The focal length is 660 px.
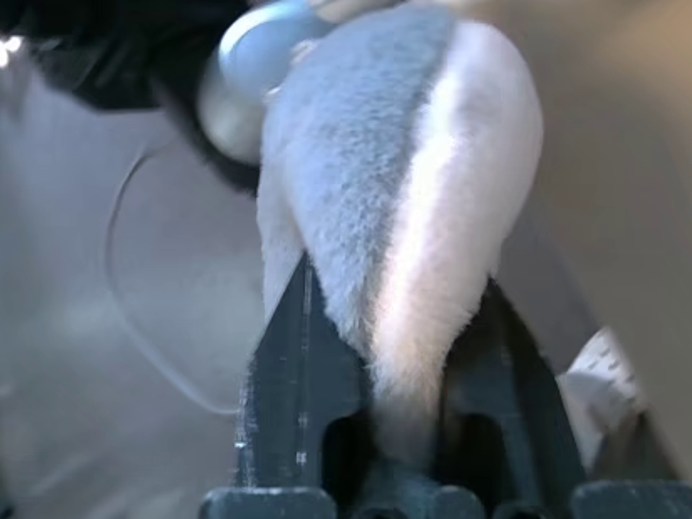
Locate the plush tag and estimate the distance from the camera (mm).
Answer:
(391, 146), 92 mm

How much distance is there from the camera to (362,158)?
0.093 metres

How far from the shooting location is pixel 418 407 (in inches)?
3.22

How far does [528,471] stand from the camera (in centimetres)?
7.3

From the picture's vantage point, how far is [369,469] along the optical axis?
7.9 cm

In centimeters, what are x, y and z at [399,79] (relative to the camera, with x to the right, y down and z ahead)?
(0.8, -2.7, 9.8)

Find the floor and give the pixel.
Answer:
(141,297)

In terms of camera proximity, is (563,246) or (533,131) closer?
(533,131)

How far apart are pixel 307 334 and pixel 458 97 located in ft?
0.130

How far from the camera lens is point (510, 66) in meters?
0.100

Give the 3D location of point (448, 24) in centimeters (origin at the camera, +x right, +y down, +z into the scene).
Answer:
(1.6, -3.8, 10.4)

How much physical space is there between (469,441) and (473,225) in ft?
0.089

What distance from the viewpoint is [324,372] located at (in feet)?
0.265

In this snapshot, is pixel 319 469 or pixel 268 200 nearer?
pixel 319 469

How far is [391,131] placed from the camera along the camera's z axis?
0.306 feet

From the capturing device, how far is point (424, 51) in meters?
0.100

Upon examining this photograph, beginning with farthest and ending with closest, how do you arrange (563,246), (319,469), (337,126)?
(563,246)
(337,126)
(319,469)

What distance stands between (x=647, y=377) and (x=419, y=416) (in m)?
0.084
